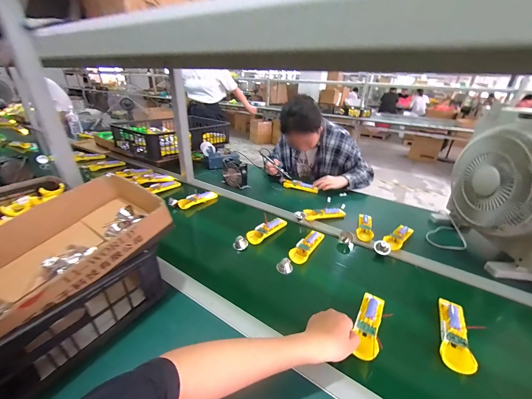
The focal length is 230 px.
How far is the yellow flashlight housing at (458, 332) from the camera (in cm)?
47.2
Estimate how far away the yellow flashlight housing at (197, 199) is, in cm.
93.0
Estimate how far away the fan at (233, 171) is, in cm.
106.0
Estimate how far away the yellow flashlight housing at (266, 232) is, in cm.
76.1
